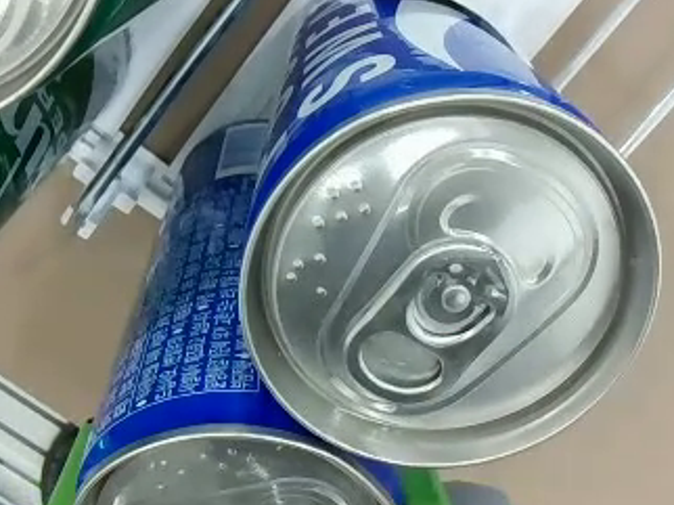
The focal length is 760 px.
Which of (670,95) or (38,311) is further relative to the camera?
(38,311)

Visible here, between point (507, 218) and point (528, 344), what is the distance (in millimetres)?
18

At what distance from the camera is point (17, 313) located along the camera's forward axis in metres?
0.253

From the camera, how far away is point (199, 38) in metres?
0.208

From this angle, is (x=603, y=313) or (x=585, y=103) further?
(x=585, y=103)

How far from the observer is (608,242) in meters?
0.088

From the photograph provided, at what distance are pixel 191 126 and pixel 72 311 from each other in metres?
0.082

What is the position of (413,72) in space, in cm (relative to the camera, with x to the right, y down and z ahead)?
(0.9, -2.1, 8.7)

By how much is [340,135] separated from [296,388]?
3.3 centimetres

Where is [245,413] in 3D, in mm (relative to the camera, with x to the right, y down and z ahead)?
(-11, 20, 95)

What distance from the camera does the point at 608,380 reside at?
9.6 centimetres

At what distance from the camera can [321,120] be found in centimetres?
8.7

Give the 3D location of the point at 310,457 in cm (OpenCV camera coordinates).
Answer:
(-0.3, 2.7, 9.6)

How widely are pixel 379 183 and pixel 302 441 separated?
34 millimetres

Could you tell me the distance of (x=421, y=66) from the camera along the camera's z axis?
0.089 metres

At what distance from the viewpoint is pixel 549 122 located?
0.081 metres

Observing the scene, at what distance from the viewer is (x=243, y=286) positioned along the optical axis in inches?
3.41

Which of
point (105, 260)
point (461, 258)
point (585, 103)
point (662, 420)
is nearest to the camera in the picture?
point (461, 258)

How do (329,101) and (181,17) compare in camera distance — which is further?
(181,17)

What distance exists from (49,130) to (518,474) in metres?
0.225

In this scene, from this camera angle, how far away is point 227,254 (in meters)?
0.133

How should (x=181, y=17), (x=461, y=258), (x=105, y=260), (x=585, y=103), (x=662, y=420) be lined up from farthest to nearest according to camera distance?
(x=662, y=420) > (x=105, y=260) > (x=585, y=103) > (x=181, y=17) > (x=461, y=258)

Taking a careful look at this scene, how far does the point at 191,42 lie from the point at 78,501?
14.7 centimetres
